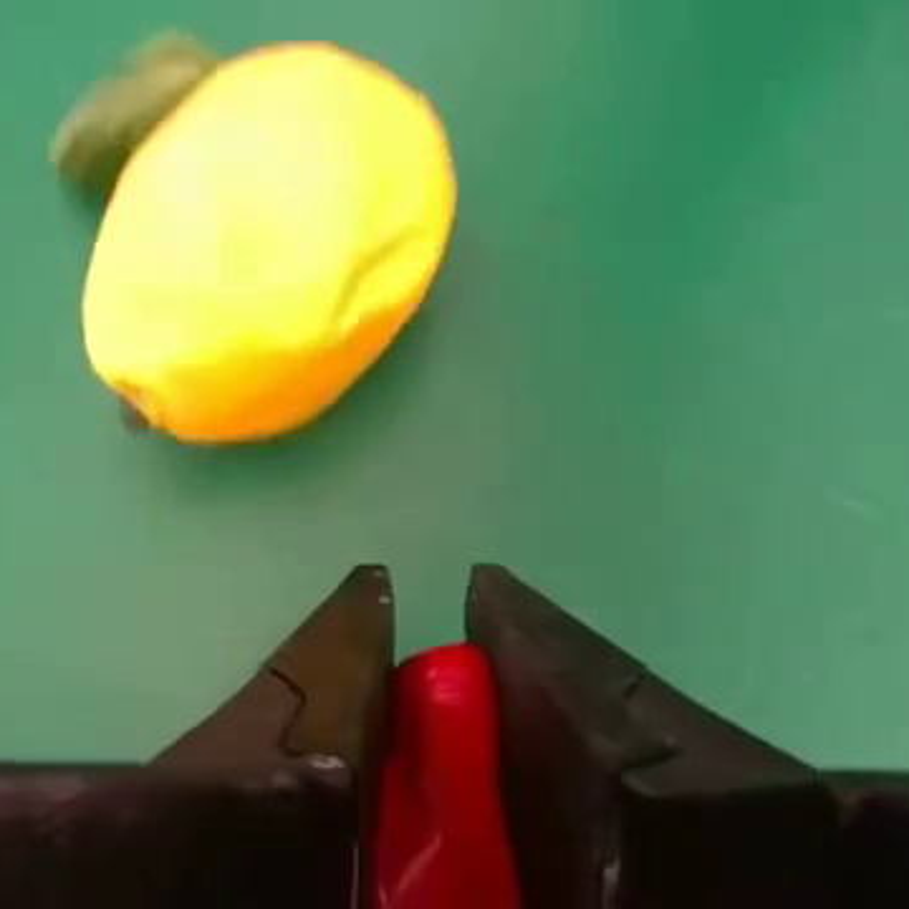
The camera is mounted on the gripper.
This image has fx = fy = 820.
Question: Please report the distance between the lens and the red pepper at [435, 756]. Give it in centimeters. Answer in JSON.
Answer: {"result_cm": 8.8}

Question: Tell me how wide the yellow lemon at [268, 241] is. Give it in centimeters. Answer in JSON.
Answer: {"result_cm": 6.1}

Question: What depth would a depth sensor at the camera report for the yellow lemon at [268, 241] in centimeters? Answer in JSON.
Answer: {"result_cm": 10.6}

